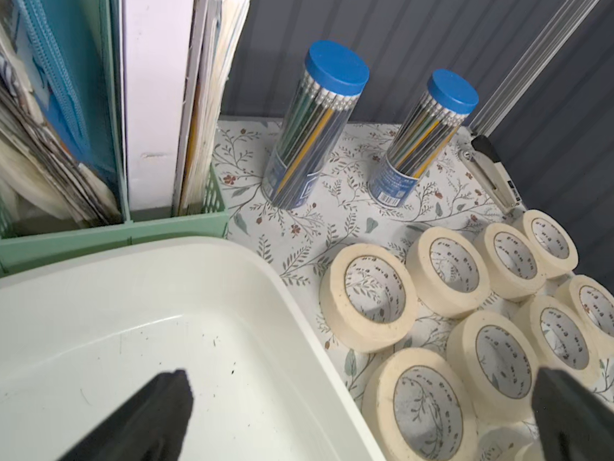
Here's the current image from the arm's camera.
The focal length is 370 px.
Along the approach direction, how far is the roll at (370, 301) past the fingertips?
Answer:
Around 0.281 m to go.
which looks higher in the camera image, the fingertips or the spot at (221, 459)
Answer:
The fingertips are higher in the camera image.
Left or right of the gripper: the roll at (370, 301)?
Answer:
Right, I think.
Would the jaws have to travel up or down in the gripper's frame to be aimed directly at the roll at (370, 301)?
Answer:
You'd move down.
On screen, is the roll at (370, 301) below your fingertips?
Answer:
No.
